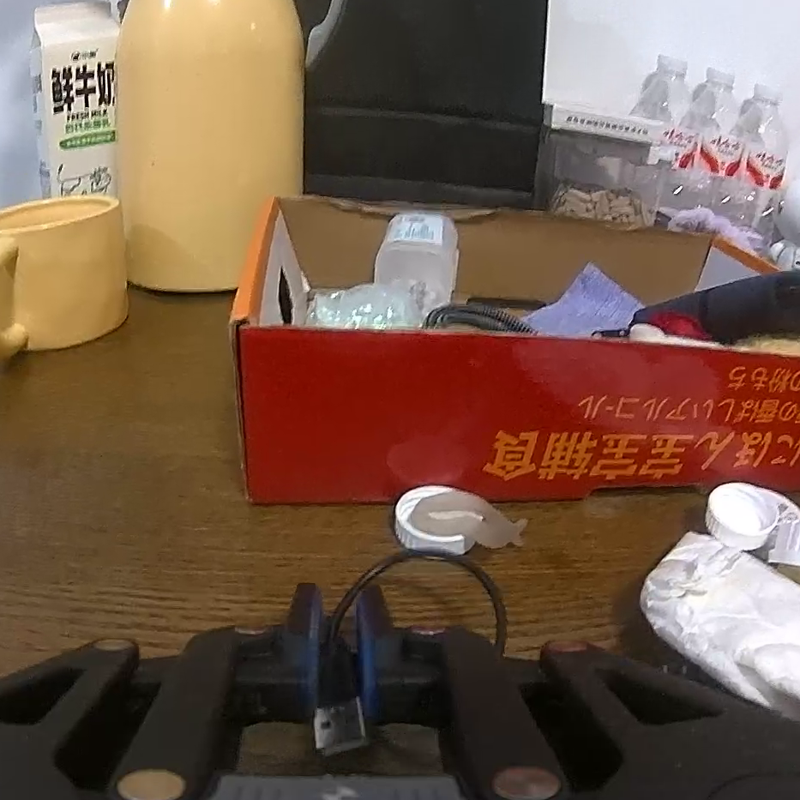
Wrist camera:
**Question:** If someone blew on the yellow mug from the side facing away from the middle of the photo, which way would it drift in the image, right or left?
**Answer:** right

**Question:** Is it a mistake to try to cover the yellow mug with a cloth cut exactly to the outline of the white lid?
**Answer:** yes

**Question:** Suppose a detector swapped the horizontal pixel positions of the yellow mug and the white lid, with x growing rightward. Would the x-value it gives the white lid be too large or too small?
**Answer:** too small

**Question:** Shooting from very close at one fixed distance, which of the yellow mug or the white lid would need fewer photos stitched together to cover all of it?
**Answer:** the white lid

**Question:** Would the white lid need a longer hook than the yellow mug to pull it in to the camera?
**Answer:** no

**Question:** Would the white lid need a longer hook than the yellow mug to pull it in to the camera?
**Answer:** no

